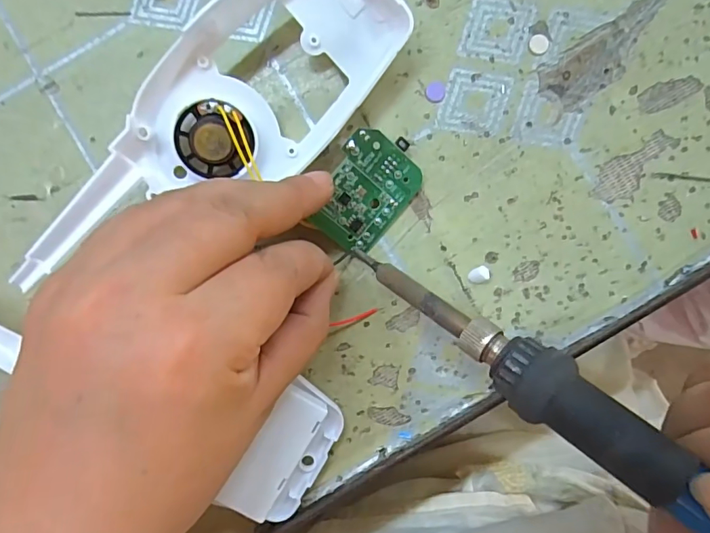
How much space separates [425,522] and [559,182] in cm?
20.5

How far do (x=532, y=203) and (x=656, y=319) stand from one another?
0.643 m

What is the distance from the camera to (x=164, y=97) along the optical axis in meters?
0.175

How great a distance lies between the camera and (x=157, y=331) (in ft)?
0.355

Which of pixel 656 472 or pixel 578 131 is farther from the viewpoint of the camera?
pixel 578 131

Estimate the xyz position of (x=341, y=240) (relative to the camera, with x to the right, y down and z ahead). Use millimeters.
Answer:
(-5, -10, 182)

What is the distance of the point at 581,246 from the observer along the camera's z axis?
181mm

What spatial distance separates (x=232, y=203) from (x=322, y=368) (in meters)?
0.081

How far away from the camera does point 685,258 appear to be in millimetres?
179

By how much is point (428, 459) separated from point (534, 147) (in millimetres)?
212

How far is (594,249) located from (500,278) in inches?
1.51

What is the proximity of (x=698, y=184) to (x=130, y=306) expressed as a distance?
205mm

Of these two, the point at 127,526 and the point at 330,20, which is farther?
the point at 330,20

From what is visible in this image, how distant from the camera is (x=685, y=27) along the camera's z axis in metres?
0.180

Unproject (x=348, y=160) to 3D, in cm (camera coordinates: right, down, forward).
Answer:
(-0.2, -3.9, 17.3)

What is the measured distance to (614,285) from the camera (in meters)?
0.179

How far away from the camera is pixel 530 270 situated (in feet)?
0.600

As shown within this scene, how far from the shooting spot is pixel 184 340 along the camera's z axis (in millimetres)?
109

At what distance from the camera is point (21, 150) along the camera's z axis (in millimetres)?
192

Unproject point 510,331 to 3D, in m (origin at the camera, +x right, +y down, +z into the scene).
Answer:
(0.062, 0.026, 0.183)

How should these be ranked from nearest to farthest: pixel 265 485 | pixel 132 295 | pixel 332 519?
pixel 132 295 < pixel 265 485 < pixel 332 519

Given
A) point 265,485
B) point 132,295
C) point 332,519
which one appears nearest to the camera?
point 132,295

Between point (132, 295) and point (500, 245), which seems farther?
point (500, 245)
